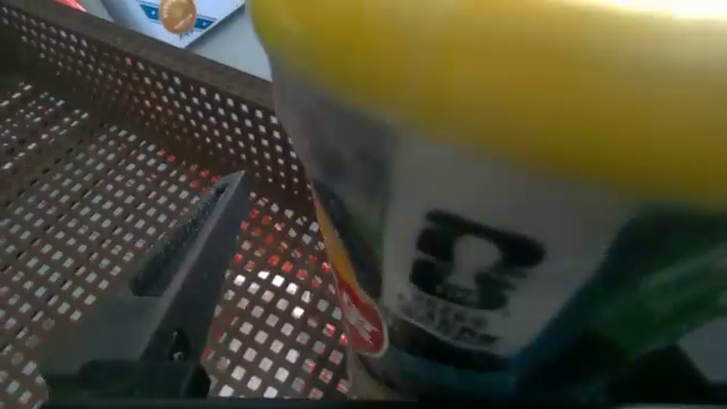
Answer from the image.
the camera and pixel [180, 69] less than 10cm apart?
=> No.
